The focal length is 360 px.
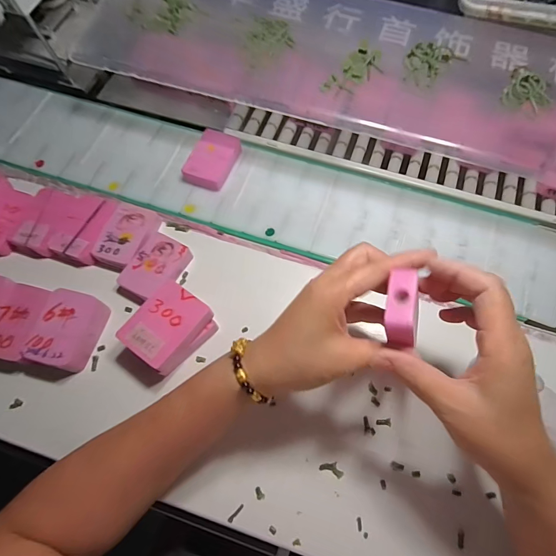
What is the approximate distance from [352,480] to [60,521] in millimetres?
219

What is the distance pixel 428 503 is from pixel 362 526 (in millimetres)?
61

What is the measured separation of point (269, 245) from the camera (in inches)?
15.90

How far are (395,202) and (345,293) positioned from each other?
21.4 cm

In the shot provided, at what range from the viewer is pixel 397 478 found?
29.8cm

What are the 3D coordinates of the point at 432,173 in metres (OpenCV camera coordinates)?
(0.192, -0.126, 0.436)

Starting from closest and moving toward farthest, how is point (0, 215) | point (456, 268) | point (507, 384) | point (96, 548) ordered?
point (507, 384) < point (456, 268) < point (96, 548) < point (0, 215)

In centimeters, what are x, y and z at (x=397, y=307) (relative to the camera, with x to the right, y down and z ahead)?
(7.9, 2.0, 22.9)

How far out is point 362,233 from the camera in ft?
1.286

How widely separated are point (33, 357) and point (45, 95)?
0.352 m

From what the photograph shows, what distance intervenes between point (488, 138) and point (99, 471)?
0.525 m

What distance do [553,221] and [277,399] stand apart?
1.209 ft

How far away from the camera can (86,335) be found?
357 millimetres

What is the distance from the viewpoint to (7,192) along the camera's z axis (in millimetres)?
429

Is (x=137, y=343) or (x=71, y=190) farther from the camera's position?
(x=71, y=190)

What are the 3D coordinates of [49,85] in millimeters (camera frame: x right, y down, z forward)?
(-314, -264, 561)

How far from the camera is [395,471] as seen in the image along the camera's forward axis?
30.0cm

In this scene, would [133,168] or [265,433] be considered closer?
[265,433]

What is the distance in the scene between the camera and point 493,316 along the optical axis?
8.03 inches

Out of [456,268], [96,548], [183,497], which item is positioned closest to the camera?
[456,268]

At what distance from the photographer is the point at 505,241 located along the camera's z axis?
37.6 centimetres

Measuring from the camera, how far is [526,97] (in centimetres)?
32.9
